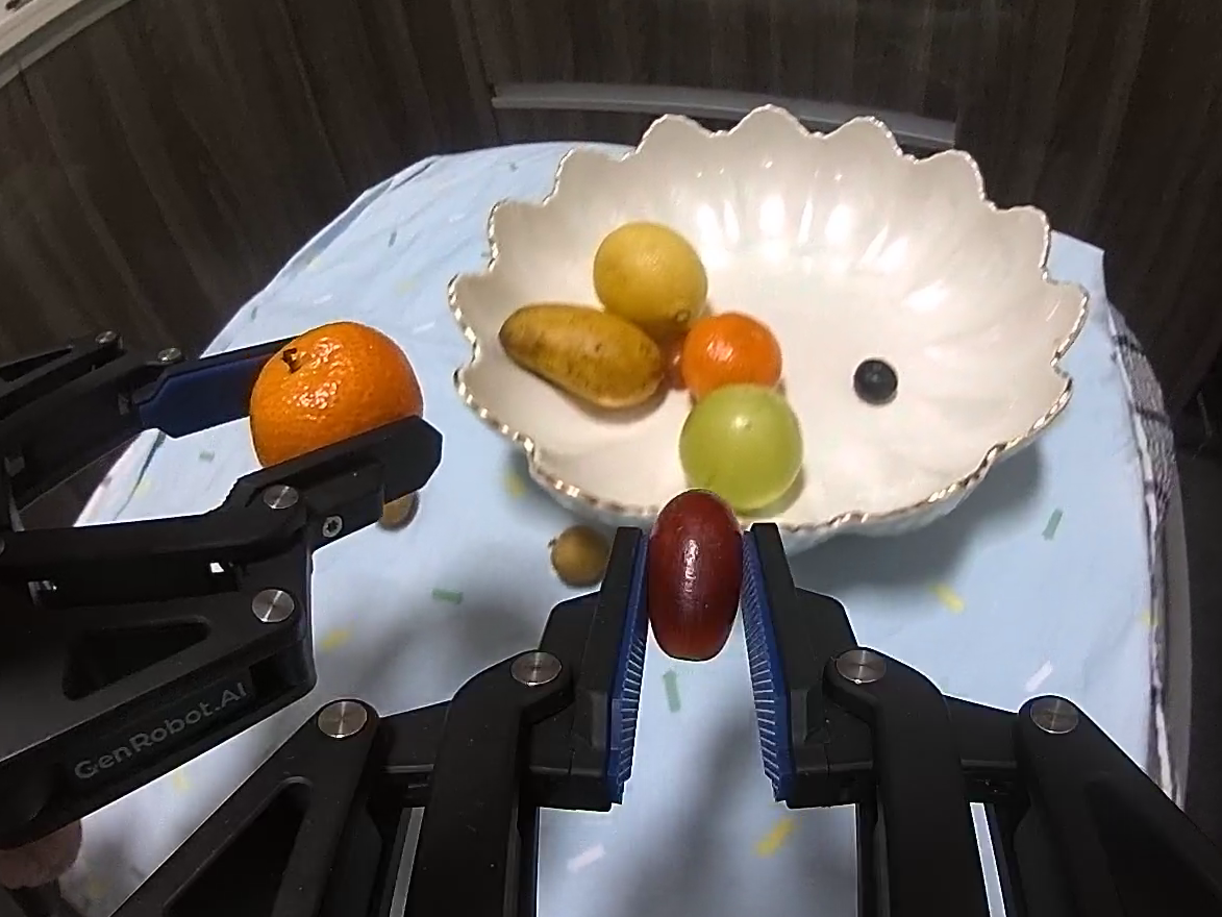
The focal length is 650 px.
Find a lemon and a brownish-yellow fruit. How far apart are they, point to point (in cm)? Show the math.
Lemon: at (645, 272), depth ≈ 29.4 cm
Brownish-yellow fruit: at (588, 351), depth ≈ 27.3 cm
Gap in the image plane ≈ 4.4 cm
Depth gap = 29.4 - 27.3 = 2.1 cm
Total distance = √(gap in the image plane² + depth gap²) = √(4.4² + 2.1²) = 4.9 cm
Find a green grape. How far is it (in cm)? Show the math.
Pixel: (738, 446)
Edge pixels: (690, 414), (798, 474)
Apparent size = √((798 - 690)² + (474 - 414)²) = 124 px
Real size ≈ 4.7 cm
Distance = focal length · real size / apparent size = 650 · 4.7 / 124 = 24.6 cm
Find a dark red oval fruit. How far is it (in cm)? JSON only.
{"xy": [692, 540], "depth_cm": 11.1}
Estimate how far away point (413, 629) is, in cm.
23.4
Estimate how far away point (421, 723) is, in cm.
6.6
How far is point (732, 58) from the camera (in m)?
0.639
